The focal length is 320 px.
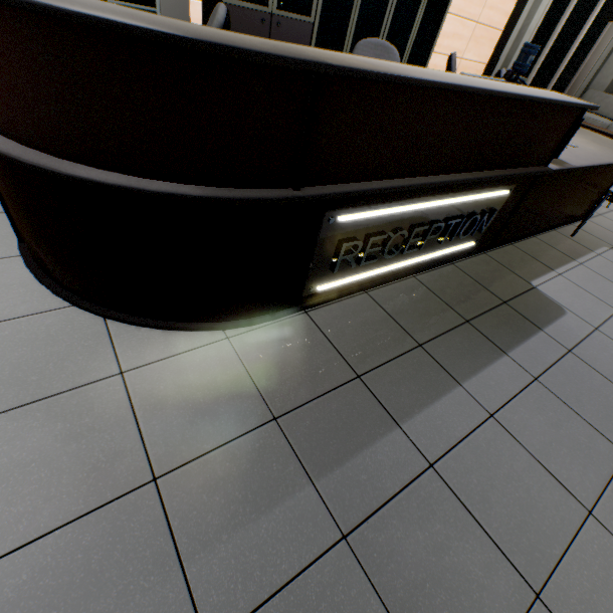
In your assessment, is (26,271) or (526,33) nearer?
(26,271)

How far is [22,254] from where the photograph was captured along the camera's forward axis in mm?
1733

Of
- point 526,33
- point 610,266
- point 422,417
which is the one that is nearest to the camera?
point 422,417

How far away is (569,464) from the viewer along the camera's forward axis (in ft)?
5.08

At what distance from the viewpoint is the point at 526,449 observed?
156cm

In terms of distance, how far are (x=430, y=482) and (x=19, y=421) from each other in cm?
163

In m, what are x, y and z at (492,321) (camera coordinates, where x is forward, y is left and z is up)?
(2.25, -1.29, -0.10)

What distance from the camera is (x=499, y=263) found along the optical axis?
2.88 metres

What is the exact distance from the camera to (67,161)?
1.09m

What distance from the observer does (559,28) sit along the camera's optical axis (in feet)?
22.8

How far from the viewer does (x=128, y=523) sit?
105 centimetres

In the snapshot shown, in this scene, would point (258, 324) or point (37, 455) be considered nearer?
point (37, 455)

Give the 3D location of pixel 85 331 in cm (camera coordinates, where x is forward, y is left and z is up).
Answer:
(153, 106, -12)

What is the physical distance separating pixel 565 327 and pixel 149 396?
2.76 m

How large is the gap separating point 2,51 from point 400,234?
1813 mm

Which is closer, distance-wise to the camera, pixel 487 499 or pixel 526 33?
pixel 487 499

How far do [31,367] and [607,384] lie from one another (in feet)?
10.2

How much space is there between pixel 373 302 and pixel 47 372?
1.74 m

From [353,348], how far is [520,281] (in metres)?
1.83

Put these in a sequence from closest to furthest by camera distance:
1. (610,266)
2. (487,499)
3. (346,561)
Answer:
(346,561) < (487,499) < (610,266)

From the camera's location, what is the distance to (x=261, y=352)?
1651mm

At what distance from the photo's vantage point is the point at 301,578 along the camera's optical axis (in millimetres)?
1040

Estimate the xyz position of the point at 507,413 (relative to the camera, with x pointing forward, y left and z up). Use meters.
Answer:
(1.69, -1.05, -0.56)
